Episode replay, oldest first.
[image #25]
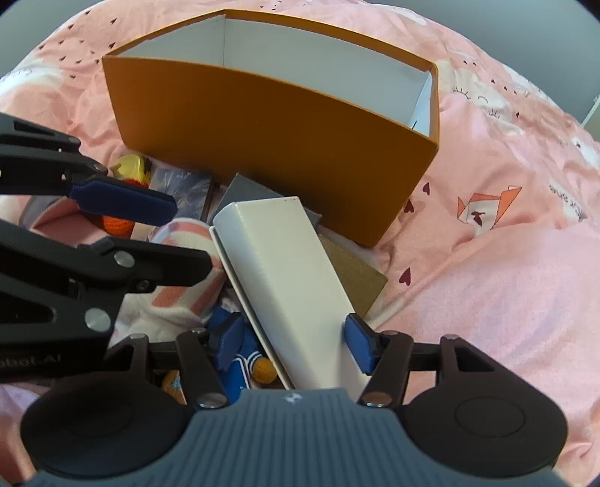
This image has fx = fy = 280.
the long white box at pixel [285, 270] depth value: 131 millimetres
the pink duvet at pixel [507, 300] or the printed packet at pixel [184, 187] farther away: The printed packet
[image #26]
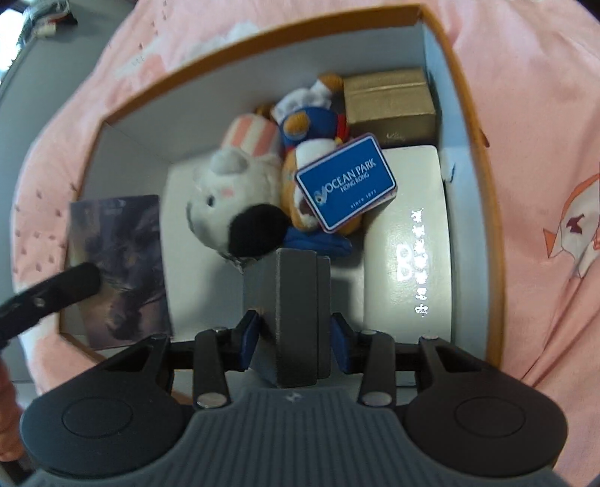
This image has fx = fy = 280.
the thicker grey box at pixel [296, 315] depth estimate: 118 millimetres
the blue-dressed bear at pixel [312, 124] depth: 165 millimetres
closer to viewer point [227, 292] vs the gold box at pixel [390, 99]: The gold box at pixel [390, 99]
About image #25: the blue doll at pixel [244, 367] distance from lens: 149 millimetres
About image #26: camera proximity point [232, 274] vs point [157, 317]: Point [157, 317]
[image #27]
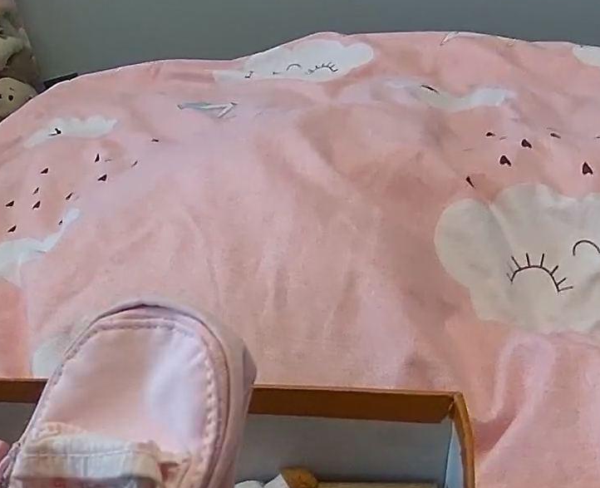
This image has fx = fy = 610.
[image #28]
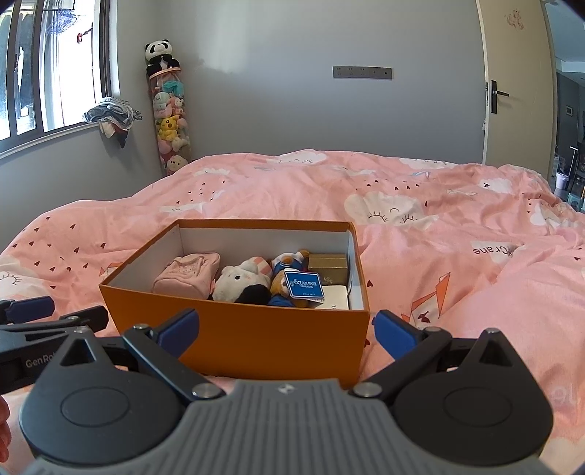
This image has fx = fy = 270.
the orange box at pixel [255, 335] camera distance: 245 millimetres
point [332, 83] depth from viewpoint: 1696 millimetres
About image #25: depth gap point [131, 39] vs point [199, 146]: 113 millimetres
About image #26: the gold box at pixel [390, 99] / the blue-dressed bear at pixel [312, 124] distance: 54 millimetres
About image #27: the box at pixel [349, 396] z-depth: 257 millimetres
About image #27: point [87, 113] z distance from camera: 939 millimetres
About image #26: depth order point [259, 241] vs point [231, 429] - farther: Point [259, 241]
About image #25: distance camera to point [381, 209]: 196 millimetres
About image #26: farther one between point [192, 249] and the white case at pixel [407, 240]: Point [192, 249]
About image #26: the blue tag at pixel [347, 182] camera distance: 156 millimetres
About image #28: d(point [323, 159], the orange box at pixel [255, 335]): 948 millimetres
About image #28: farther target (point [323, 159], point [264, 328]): Point [323, 159]
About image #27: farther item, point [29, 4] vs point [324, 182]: Point [29, 4]
